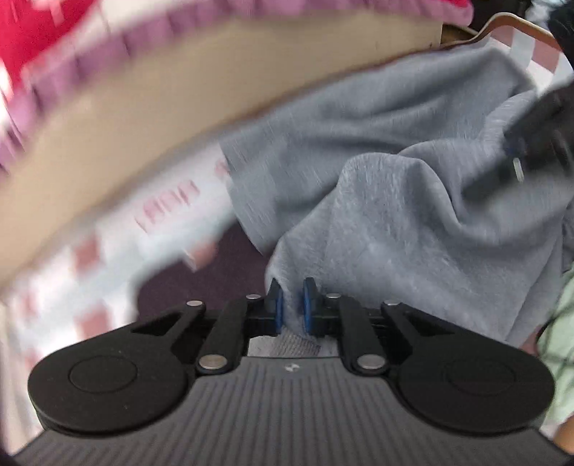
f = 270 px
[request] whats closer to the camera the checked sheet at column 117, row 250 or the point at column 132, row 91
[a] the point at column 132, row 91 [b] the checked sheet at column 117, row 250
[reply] [a]
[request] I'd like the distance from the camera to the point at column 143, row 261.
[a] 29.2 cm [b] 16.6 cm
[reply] [a]
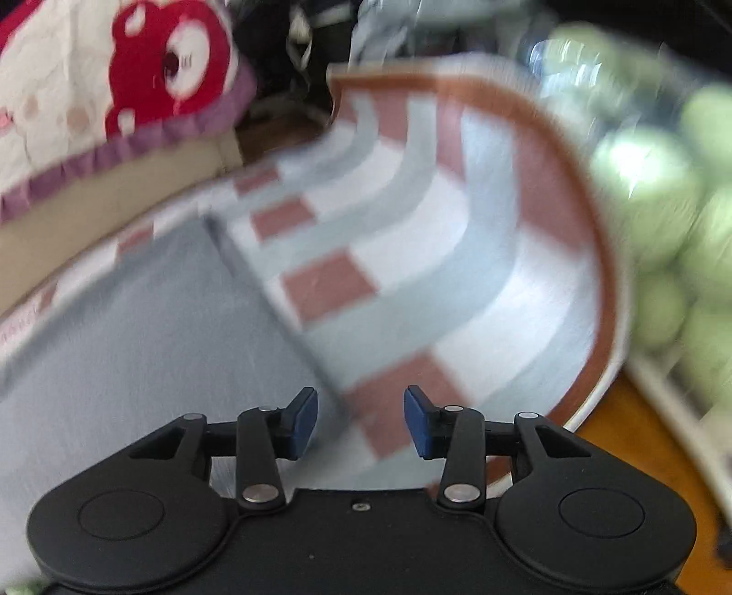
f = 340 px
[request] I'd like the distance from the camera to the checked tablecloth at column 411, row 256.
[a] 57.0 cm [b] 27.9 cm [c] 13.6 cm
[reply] [b]
